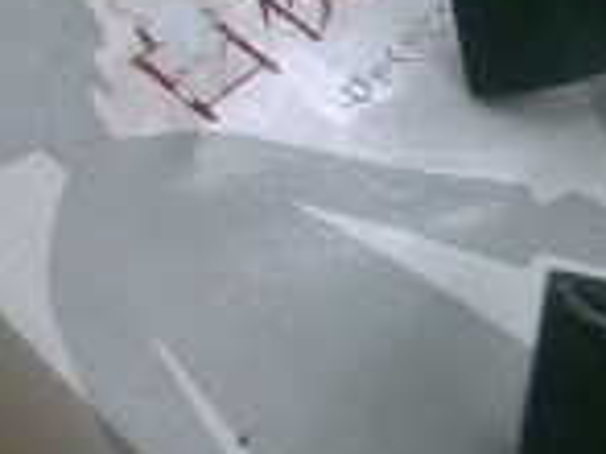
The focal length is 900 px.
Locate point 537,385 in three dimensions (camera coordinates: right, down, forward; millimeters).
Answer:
(22, 16, 95)

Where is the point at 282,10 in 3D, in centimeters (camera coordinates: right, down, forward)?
(-0.4, -3.3, 14.0)

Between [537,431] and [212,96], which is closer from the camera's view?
[537,431]

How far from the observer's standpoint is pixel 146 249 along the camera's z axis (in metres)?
0.11

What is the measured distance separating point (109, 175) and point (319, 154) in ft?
0.09

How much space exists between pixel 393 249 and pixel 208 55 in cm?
4.4

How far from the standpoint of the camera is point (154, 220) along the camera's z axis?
0.12 meters

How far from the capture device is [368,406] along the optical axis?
0.10 metres

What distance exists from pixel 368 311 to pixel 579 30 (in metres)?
0.04

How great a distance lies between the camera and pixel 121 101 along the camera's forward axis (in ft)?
0.41

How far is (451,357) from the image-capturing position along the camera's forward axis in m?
0.10

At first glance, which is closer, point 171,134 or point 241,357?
point 241,357

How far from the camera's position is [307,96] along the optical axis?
13.4 centimetres

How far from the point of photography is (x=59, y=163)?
11.9 centimetres

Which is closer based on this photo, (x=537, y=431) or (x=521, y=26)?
(x=537, y=431)

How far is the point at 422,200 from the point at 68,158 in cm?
4.6

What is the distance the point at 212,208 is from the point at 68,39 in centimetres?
3.6

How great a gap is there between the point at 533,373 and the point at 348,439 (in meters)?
0.02

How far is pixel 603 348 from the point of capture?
0.09 metres

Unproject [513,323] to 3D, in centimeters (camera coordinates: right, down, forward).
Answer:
(2.2, 1.1, 10.8)

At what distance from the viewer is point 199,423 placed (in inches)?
3.62
